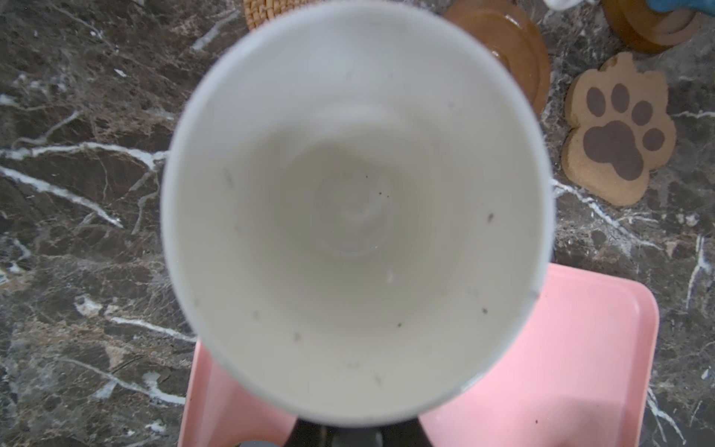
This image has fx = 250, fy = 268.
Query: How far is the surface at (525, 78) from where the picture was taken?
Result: 21 centimeters
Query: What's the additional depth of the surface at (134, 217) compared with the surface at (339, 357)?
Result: 10 centimeters
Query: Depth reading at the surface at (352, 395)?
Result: 6 centimeters
